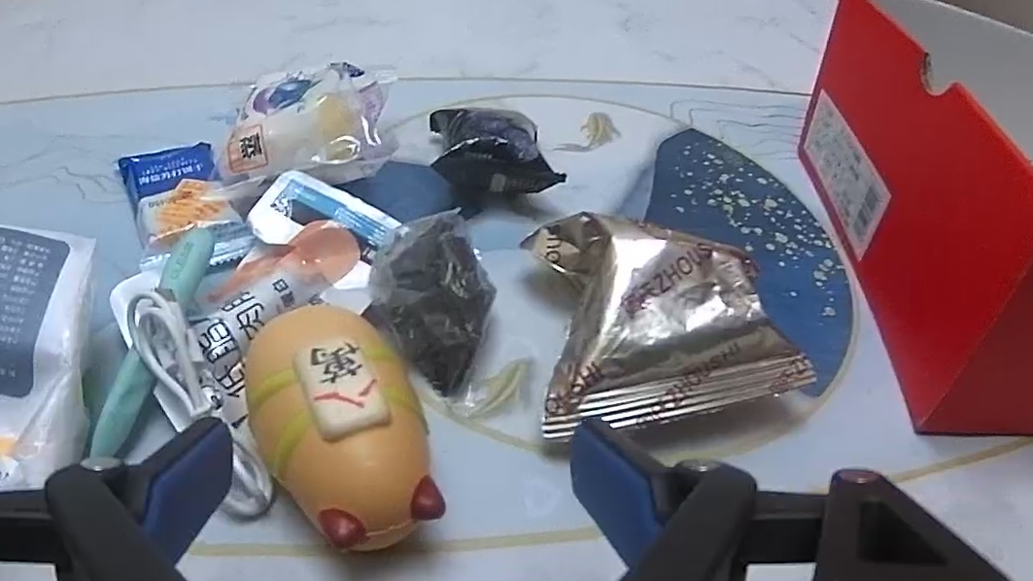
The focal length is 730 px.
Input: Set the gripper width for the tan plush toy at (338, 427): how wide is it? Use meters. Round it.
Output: around 0.04 meters
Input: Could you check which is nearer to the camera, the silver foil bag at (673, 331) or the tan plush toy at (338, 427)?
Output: the tan plush toy
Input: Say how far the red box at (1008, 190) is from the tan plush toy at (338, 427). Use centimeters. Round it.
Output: around 23 centimeters
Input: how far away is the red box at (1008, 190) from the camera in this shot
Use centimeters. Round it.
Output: around 18 centimeters
